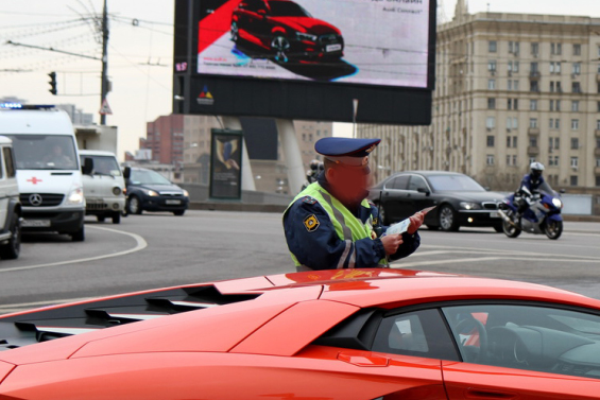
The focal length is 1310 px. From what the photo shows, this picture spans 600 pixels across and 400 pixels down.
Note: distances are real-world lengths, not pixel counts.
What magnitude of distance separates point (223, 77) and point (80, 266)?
45.0 m

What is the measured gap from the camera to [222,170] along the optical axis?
62.7 metres

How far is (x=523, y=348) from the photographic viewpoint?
4765mm

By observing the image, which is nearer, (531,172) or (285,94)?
(531,172)

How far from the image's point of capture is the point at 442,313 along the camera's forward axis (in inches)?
186

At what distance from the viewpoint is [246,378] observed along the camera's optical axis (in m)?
4.32

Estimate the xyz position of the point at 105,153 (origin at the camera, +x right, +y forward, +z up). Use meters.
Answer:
(-5.29, 36.45, 1.26)

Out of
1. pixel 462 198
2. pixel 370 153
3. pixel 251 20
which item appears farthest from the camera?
pixel 251 20

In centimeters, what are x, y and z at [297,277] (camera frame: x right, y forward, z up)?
(-1, 531, -31)

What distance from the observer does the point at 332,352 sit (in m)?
4.51

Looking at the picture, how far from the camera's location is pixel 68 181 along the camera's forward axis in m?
27.1

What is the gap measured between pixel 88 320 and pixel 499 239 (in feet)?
84.0

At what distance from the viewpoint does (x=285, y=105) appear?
65.7 meters

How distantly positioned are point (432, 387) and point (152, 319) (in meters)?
1.04

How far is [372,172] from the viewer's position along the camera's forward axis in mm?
6269

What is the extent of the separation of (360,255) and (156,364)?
2.01m

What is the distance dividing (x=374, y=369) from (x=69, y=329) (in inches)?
46.4

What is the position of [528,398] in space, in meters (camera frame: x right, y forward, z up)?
(0.82, 4.60, -0.71)

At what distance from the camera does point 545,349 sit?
4.80m

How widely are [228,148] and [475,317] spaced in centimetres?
5762

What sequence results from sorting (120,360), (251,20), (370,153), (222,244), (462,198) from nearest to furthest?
(120,360), (370,153), (222,244), (462,198), (251,20)

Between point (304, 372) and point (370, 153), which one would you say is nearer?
point (304, 372)

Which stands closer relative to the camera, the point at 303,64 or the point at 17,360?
the point at 17,360
